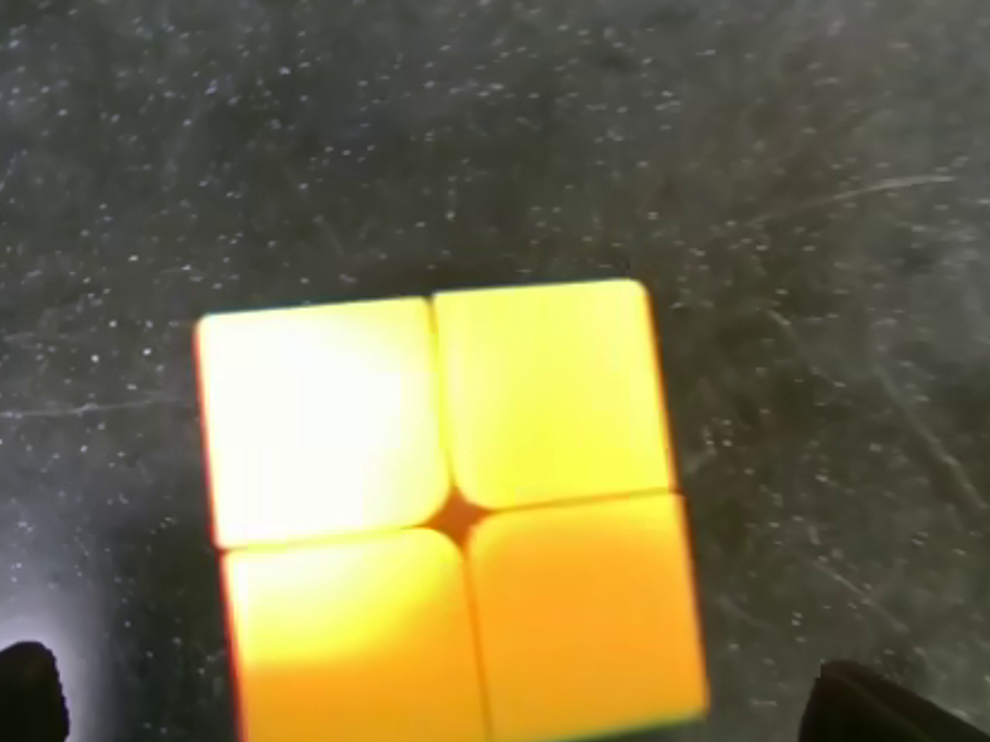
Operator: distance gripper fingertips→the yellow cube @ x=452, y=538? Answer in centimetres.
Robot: about 2.3 centimetres
